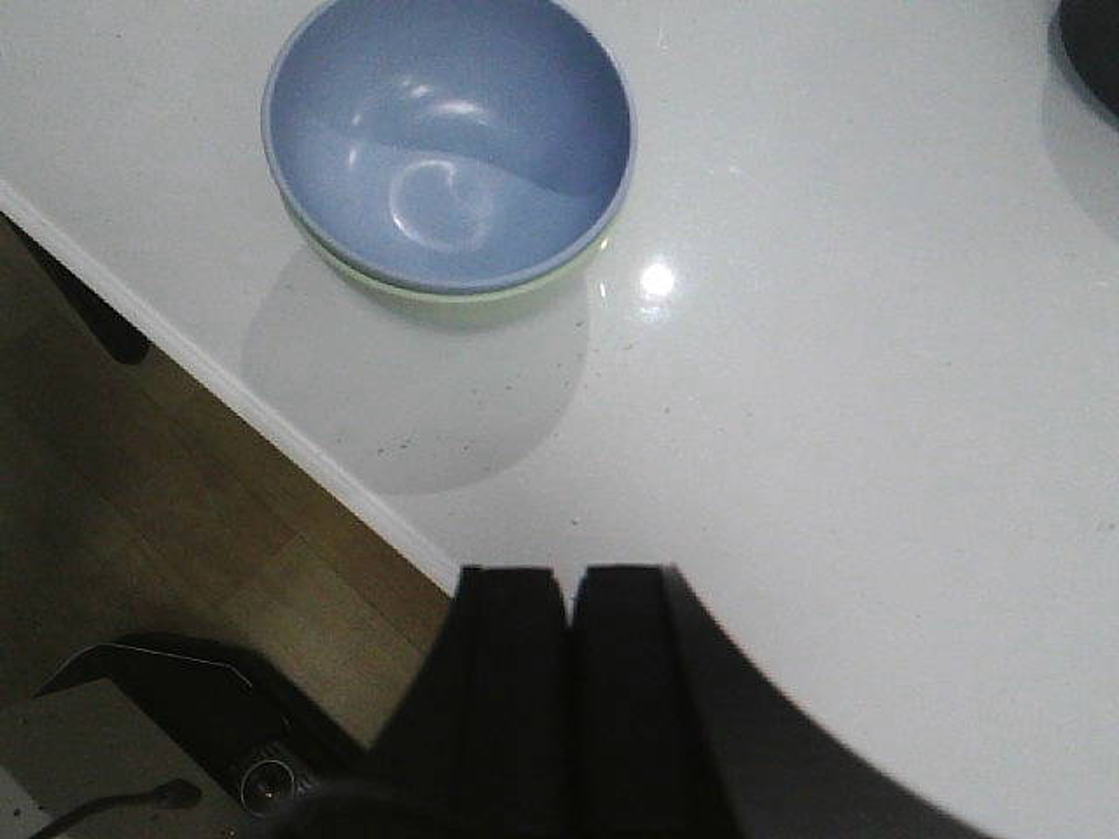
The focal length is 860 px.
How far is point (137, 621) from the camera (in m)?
1.012
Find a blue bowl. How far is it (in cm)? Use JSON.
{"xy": [448, 138], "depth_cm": 37.2}
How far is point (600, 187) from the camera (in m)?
0.337
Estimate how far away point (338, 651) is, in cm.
101.2
